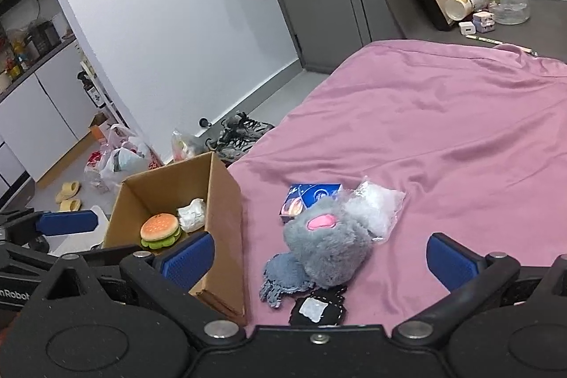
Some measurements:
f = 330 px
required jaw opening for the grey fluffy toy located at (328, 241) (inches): 2.6
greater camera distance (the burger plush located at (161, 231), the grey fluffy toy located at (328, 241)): burger plush
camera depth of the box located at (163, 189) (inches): 17.0
